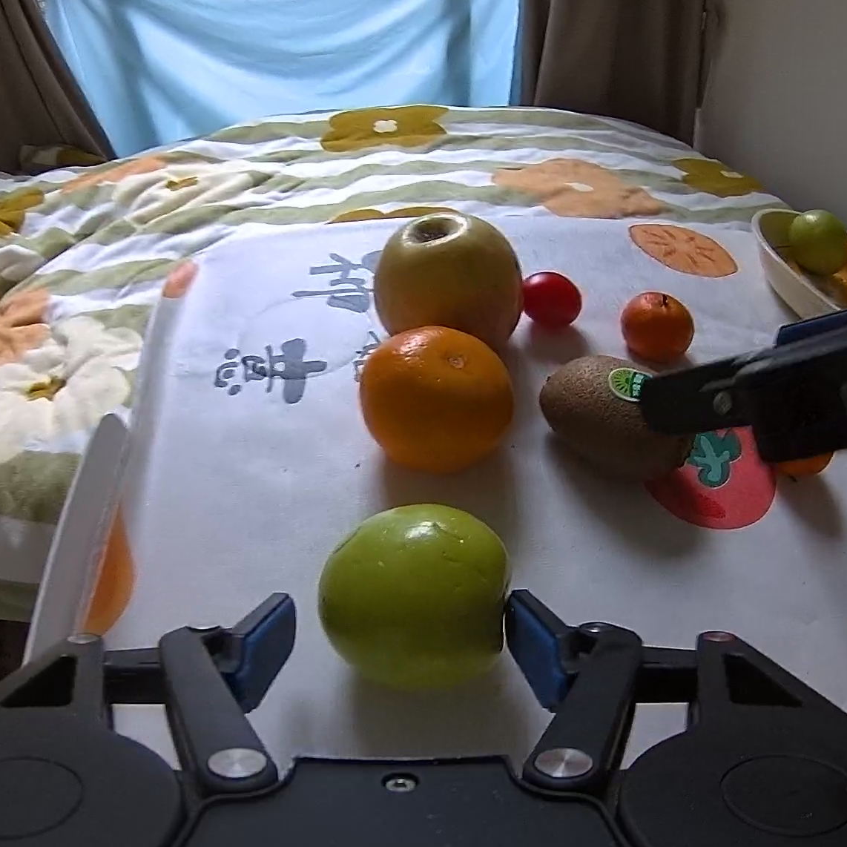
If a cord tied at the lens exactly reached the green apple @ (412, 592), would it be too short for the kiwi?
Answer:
yes
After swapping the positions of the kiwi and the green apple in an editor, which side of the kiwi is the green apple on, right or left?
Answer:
right
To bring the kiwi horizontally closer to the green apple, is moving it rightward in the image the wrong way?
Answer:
yes
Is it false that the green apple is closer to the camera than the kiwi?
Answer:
no
